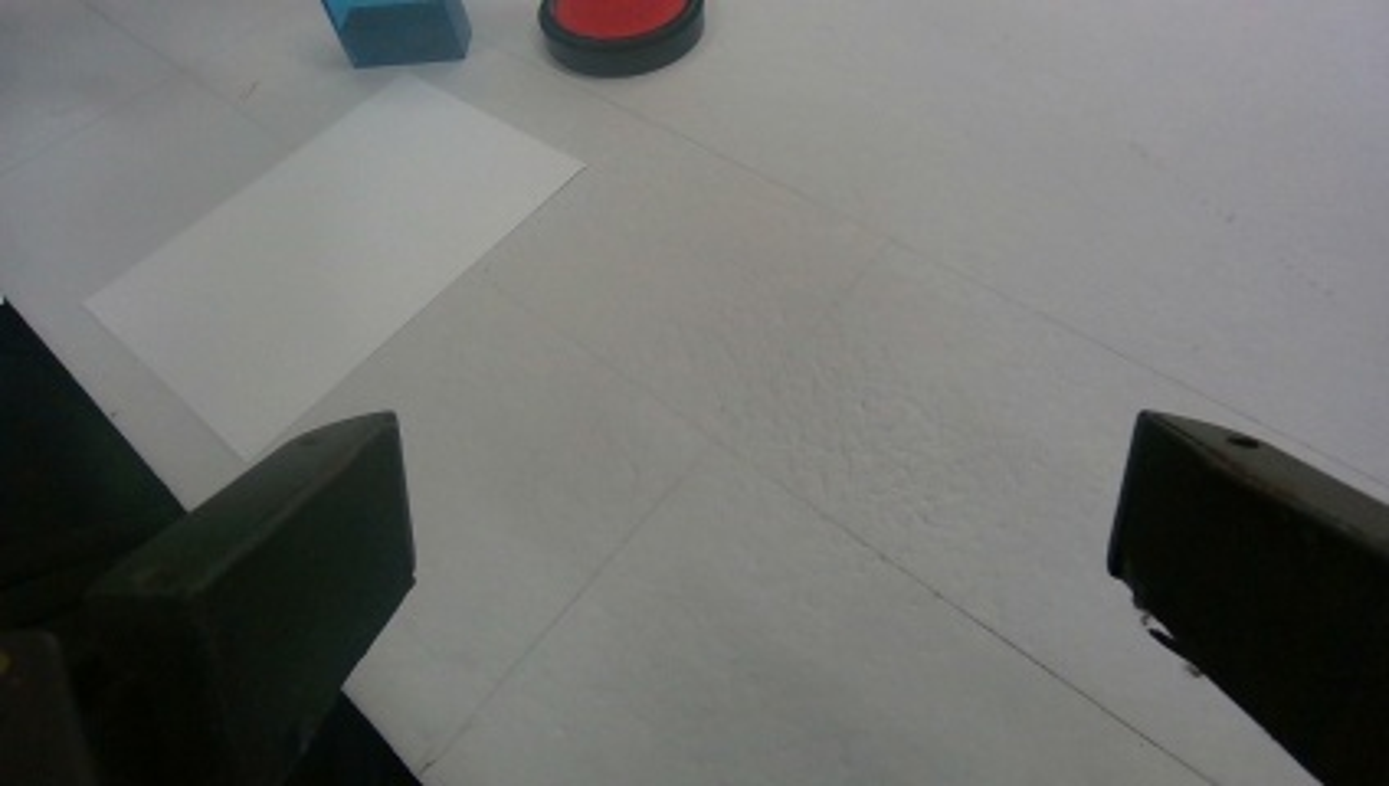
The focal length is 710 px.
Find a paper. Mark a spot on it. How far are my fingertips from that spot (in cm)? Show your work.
Where the fingertips would meet: pixel (749, 446), depth ≈ 11.2 cm
Paper: pixel (273, 296), depth ≈ 24.1 cm
Forward = object depth − fingertip depth = 24.1 − 11.2 = 12.9 cm
Right of the fingertips ≈ -15.1 cm
Down from the fingertips ≈ -4.2 cm
Total distance = √(forward² + right² + down²) = √(12.9² + (-15.1)² + (-4.2)²) = 20.3 cm
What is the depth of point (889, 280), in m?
0.223
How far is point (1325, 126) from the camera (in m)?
0.242
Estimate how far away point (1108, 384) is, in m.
0.198
